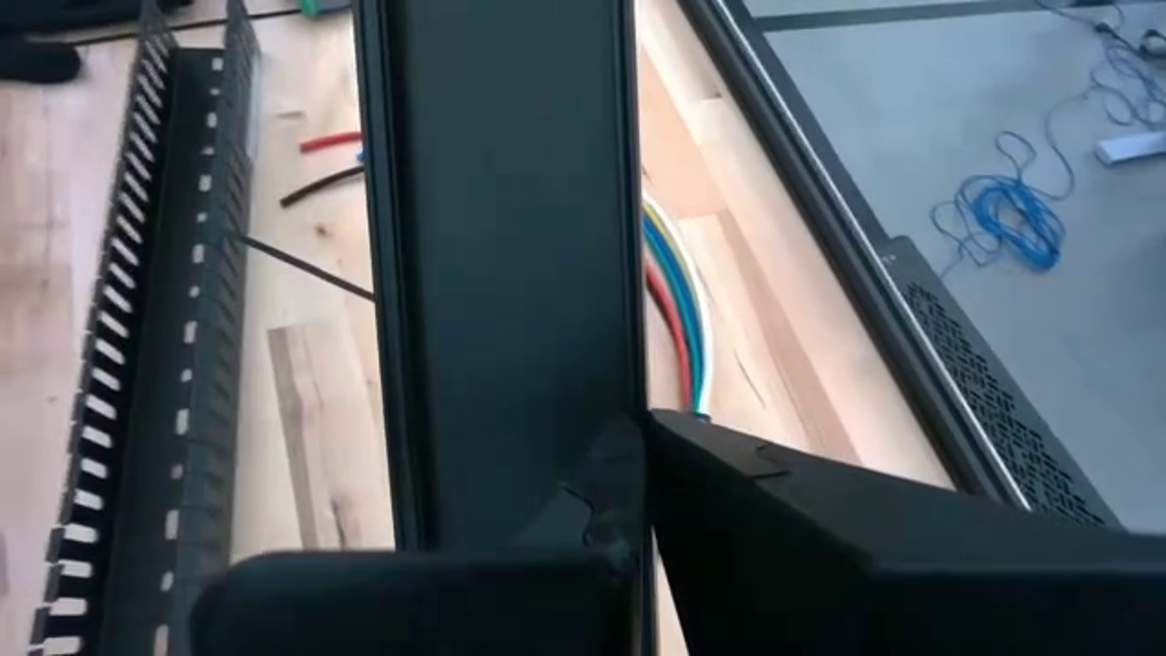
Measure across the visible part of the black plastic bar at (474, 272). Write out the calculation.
True size ~ 5.1 cm
Endpoints: (374, 276), (640, 267)
Size in the image = sqrt((640 - 374)**2 + (276 - 267)**2) = 266 px
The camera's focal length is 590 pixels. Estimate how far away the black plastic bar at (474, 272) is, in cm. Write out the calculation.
Distance from the camera = focal length * true size / size in the image = 590 * 5.1 / 266 = 11.3 cm
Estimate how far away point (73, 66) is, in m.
0.370
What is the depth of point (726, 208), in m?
0.421
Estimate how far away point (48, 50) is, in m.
0.368
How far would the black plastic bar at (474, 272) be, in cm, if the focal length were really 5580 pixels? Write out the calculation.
Distance from the camera = focal length * true size / size in the image = 5580 * 5.1 / 266 = 107.0 cm
